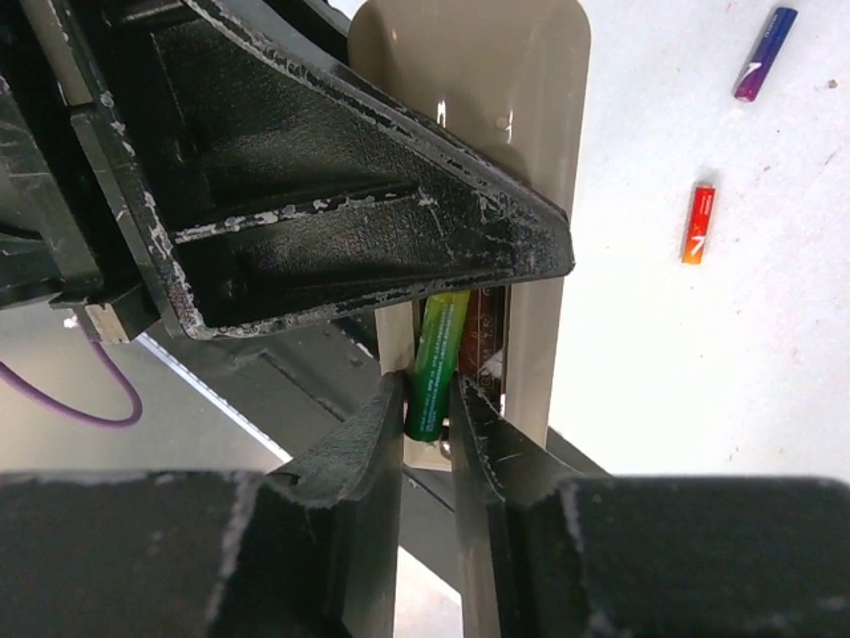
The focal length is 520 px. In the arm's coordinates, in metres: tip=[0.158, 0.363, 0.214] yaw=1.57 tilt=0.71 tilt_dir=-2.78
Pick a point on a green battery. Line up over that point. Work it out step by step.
Green battery: pixel (444, 319)
Going straight down, the gripper lands at: (426, 381)
Error right in the image ≈ 0.010 m
Error up in the image ≈ 0.023 m
Image right, in the arm's axes = (cos(yaw), sin(yaw)) = (cos(1.57), sin(1.57)) = (0.001, 1.000)
Image up, in the arm's axes = (-sin(yaw), cos(yaw)) = (-1.000, 0.001)
Move = error right · image right + error up · image up = 0.010 · (0.001, 1.000) + 0.023 · (-1.000, 0.001) = (-0.023, 0.010) m
Target = tip + move = (0.158, 0.363) + (-0.023, 0.010) = (0.135, 0.373) m
Length of the move = √((-0.023)² + 0.010²) = 0.025 m
Lined up already (within 0.02 m)? 0.025 ≥ 0.02, so no
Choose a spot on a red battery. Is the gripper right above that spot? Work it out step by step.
Red battery: pixel (704, 196)
Going straight down, the gripper lands at: (426, 381)
Error right in the image ≈ 0.102 m
Error up in the image ≈ 0.052 m
Image right, in the arm's axes = (cos(yaw), sin(yaw)) = (cos(1.57), sin(1.57)) = (0.001, 1.000)
Image up, in the arm's axes = (-sin(yaw), cos(yaw)) = (-1.000, 0.001)
Move = error right · image right + error up · image up = 0.102 · (0.001, 1.000) + 0.052 · (-1.000, 0.001) = (-0.052, 0.102) m
Target = tip + move = (0.158, 0.363) + (-0.052, 0.102) = (0.106, 0.465) m
Length of the move = √((-0.052)² + 0.102²) = 0.114 m
Lined up (within 0.02 m)? 0.114 ≥ 0.02, so no
